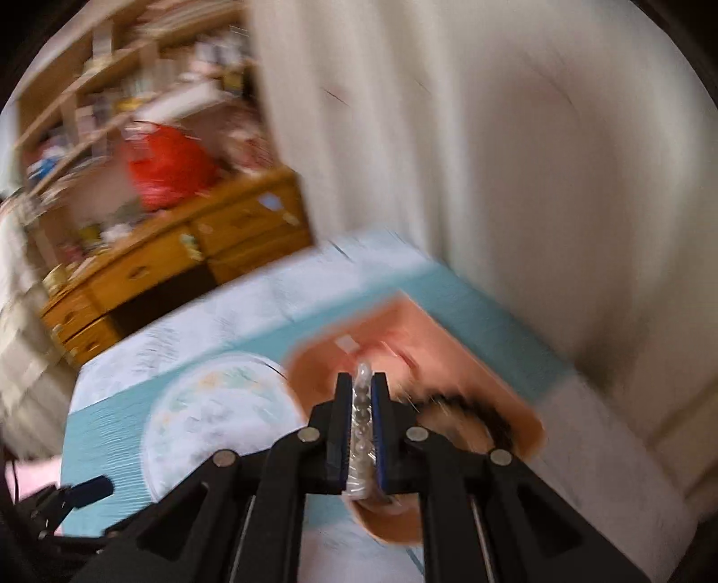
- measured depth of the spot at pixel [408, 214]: 395 mm
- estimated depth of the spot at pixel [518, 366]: 225 mm
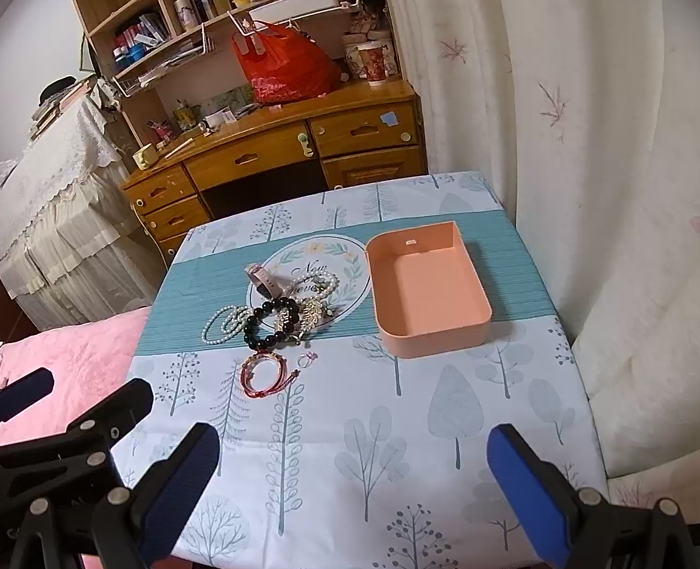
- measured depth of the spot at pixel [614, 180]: 201 mm
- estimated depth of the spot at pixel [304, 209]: 646 mm
